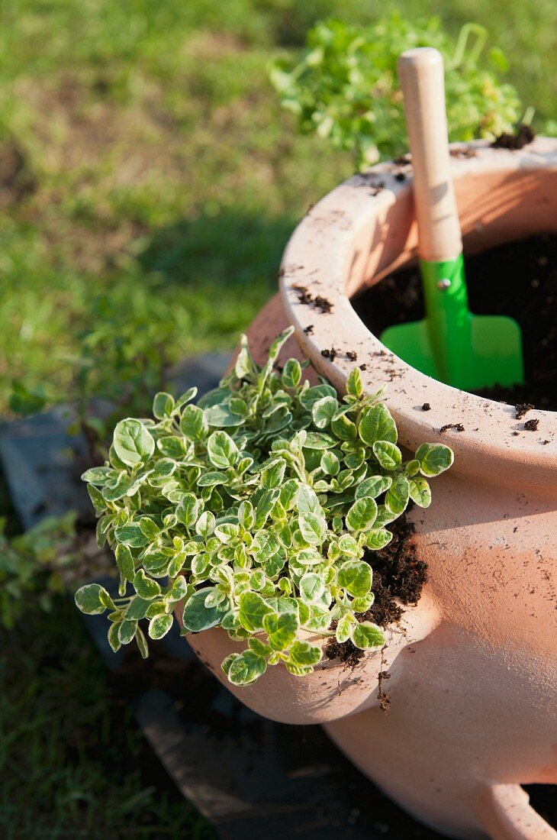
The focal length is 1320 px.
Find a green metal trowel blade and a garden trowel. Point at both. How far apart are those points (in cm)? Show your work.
Green metal trowel blade: at (458, 334), depth ≈ 70.4 cm
Garden trowel: at (441, 253), depth ≈ 66.8 cm
Difference across the image ≈ 4.1 cm
Depth difference = 70.4 - 66.8 = 3.6 cm
Straight-line distance = sqrt(difference across the image^2 + depth difference^2) = sqrt(4.1^2 + 3.6^2) = 5.5 cm
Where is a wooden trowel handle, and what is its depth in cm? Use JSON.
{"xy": [429, 154], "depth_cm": 63.8}
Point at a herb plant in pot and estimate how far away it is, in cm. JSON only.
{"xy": [261, 529], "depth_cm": 56.6}
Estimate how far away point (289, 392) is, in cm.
62.1
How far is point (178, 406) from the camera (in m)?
0.61
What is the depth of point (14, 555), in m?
0.82
